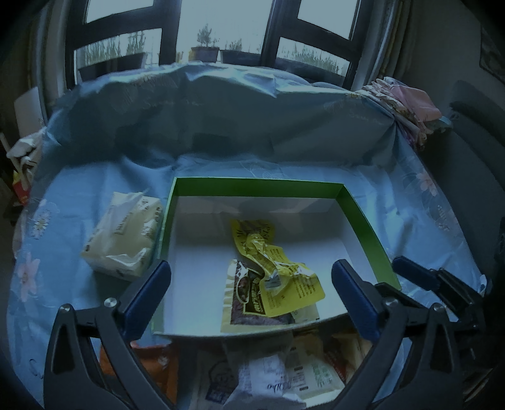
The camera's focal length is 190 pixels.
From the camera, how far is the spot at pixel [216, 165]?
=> around 39.8 cm
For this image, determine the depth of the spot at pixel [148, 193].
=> around 30.2 cm
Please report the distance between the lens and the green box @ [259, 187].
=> around 28.5 cm
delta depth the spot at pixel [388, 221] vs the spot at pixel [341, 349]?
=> around 18.3 cm
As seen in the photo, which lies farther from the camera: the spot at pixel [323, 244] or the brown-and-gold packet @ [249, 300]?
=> the spot at pixel [323, 244]
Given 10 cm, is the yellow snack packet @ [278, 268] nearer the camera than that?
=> no
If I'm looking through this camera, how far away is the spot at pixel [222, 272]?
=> around 24.0 cm
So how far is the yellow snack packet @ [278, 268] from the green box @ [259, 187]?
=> around 12.3 cm
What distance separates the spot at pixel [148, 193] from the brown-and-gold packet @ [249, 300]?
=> around 24.2 cm
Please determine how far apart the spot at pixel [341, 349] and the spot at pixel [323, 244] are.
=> around 16.9 cm
